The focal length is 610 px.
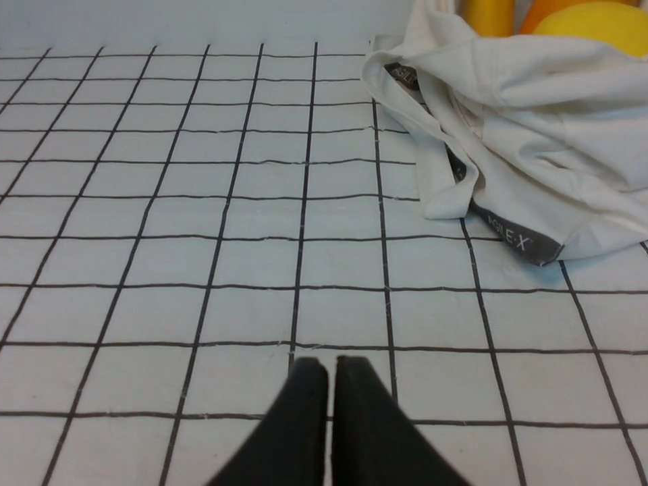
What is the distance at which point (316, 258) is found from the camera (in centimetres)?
33.3

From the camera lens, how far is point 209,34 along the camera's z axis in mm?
527

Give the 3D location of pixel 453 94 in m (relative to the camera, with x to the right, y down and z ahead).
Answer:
(0.082, -0.093, 0.387)

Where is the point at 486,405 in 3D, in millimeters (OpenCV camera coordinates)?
(70, 70, 264)

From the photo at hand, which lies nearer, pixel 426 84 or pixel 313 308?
pixel 313 308

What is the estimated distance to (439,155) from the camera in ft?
1.248

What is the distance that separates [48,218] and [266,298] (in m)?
0.147

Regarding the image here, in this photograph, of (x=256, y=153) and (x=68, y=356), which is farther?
(x=256, y=153)

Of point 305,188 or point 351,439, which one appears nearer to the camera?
point 351,439

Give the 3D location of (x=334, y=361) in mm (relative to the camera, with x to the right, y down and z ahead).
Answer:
(5, 55, 281)

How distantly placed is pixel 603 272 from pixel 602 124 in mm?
85

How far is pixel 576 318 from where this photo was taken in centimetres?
30.0

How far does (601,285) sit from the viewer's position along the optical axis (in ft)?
1.037

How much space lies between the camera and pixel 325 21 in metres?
0.530

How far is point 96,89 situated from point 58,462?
0.317 metres

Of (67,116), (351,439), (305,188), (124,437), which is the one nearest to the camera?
(351,439)

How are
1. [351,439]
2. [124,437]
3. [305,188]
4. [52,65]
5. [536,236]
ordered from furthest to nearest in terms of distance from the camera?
[52,65], [305,188], [536,236], [124,437], [351,439]

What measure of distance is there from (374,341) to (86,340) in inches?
5.41

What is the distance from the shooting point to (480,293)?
0.312m

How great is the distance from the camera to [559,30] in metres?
0.355

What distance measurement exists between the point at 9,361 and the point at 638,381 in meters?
0.285

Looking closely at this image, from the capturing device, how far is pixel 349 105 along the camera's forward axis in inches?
17.84

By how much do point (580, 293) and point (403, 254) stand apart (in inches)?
3.62
